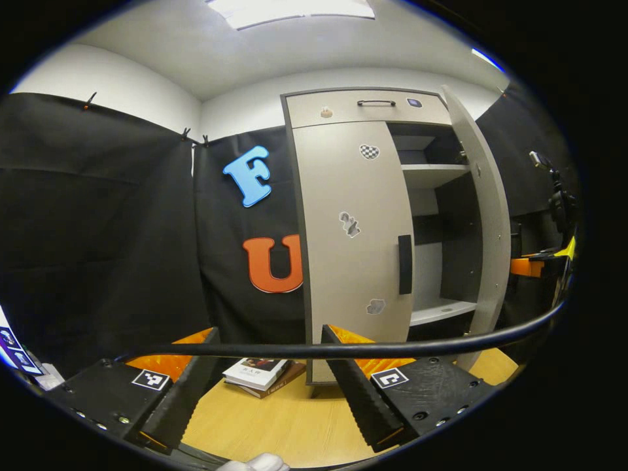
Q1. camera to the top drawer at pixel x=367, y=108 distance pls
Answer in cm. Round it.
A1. I'd say 47 cm.

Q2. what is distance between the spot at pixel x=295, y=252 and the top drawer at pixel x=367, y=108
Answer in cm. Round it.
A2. It's about 77 cm.

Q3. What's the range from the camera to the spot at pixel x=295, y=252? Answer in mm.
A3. Approximately 1004 mm.

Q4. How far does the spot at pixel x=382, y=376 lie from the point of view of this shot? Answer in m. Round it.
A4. Depth: 0.06 m.

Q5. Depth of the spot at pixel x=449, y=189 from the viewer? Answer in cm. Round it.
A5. Maybe 62 cm.

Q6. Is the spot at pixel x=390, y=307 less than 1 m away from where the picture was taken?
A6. yep

